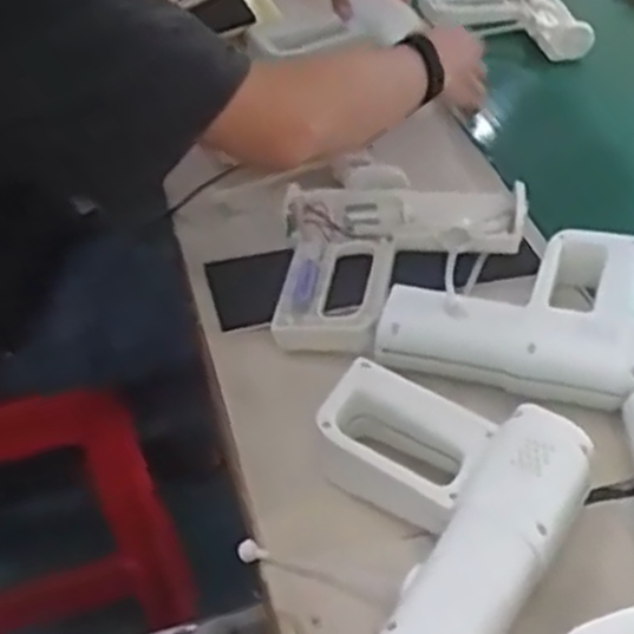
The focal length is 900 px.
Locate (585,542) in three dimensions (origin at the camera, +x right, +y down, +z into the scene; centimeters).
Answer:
(18.5, 15.5, 60.8)

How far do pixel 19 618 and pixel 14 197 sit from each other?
2.230ft

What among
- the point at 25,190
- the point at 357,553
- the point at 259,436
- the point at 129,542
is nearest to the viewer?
the point at 357,553

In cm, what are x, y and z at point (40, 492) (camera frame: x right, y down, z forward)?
(-45.1, 28.7, 144.9)

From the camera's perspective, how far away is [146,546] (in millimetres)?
1215

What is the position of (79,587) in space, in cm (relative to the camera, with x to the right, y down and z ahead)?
(-33.8, 38.5, 125.5)

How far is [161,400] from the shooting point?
4.513 ft

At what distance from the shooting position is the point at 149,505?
1177mm

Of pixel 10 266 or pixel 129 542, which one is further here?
pixel 129 542

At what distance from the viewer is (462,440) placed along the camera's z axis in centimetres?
64.7

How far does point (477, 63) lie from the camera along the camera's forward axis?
99.6 cm

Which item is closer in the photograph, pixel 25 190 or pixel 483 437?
pixel 483 437

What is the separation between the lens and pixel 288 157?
2.544 ft

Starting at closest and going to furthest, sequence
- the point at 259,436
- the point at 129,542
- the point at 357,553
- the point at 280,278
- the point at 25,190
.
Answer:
the point at 357,553, the point at 259,436, the point at 280,278, the point at 25,190, the point at 129,542

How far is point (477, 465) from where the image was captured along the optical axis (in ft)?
1.951

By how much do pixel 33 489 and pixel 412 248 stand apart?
90.1 cm

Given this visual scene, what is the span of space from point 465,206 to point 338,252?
126mm

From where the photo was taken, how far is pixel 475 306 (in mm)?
710

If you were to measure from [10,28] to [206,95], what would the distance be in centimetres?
16.7

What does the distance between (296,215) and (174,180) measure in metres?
0.115

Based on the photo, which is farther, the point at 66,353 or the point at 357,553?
the point at 66,353

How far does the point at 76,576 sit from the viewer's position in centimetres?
125.2

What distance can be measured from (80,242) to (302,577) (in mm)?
509
